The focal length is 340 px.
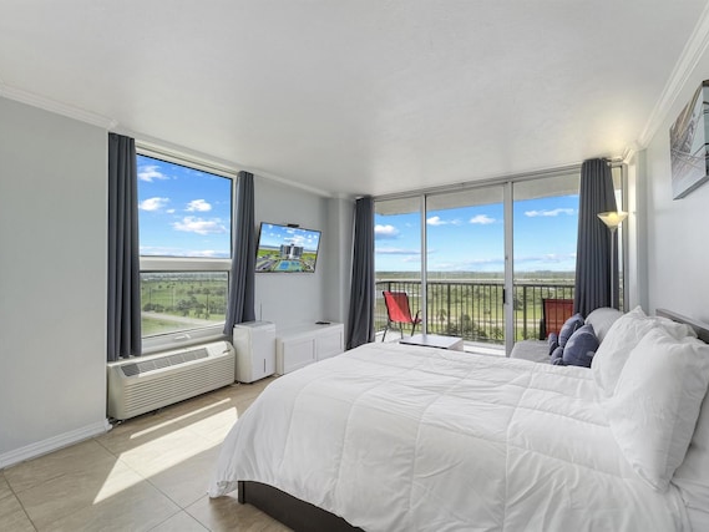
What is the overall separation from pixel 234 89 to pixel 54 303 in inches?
77.5

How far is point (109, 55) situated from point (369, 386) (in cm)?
226

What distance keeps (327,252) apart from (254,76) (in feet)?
11.4

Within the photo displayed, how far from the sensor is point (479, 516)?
1.10 m

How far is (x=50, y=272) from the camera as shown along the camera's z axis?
2.44m

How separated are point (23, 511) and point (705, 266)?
3.82 m

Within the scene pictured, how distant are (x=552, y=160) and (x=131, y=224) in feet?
13.7

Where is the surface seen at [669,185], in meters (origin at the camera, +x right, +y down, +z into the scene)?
(2.19, -0.56, 2.28)

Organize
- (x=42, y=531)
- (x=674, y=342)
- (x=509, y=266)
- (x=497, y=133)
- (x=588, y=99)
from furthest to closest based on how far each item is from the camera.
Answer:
(x=509, y=266), (x=497, y=133), (x=588, y=99), (x=42, y=531), (x=674, y=342)

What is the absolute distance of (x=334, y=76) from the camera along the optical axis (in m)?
2.04

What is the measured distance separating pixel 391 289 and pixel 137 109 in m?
4.13

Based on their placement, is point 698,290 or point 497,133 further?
point 497,133

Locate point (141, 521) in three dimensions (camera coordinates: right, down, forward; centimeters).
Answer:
(-106, 127, 171)

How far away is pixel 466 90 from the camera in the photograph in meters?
2.17

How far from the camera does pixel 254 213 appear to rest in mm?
4166

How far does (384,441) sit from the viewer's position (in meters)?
1.35

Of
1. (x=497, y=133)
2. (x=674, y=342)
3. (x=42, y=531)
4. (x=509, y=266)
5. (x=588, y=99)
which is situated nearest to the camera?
(x=674, y=342)

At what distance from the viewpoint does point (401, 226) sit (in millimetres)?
5336

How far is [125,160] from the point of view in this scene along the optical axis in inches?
115

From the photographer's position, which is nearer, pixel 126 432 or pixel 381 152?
pixel 126 432

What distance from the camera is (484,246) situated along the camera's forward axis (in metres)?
4.58

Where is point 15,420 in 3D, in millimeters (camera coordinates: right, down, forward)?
(-2219, 1013, 2277)

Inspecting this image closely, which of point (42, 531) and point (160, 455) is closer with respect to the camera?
point (42, 531)
